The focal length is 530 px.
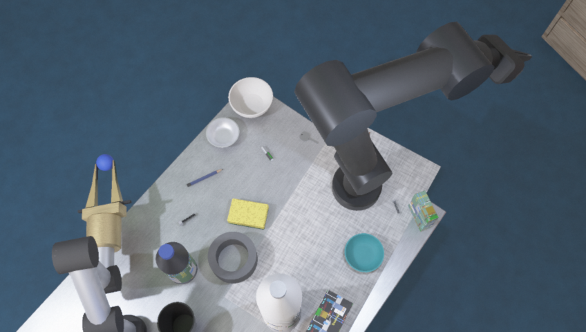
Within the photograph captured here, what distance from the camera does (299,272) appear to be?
1.271 metres

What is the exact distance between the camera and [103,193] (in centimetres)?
201.9

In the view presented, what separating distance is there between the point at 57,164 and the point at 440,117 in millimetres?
1519

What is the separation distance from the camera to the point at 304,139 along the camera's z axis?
140.5cm

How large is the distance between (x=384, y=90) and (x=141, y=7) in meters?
1.807

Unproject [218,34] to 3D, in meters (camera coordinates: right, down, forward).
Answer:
(-0.321, -0.568, 2.302)

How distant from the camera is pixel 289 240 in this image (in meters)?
1.301

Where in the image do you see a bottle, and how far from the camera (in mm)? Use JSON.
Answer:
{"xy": [280, 302], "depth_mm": 969}

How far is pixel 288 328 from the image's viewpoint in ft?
3.783

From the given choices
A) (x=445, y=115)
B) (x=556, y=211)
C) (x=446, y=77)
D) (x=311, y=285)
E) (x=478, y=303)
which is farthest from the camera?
(x=445, y=115)

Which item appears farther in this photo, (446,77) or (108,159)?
(108,159)

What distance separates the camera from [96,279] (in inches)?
38.99

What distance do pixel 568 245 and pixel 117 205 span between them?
62.35 inches

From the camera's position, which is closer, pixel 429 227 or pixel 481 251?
pixel 429 227

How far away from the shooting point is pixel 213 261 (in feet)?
4.045

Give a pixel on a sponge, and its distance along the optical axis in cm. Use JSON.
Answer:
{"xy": [248, 214], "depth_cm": 130.3}

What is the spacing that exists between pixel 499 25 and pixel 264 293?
72.12 inches

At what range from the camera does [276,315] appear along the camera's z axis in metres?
0.993

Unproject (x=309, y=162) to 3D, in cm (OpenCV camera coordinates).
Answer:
(4.2, -1.0, 138.3)

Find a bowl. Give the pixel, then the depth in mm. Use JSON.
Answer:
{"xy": [250, 97], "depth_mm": 1455}
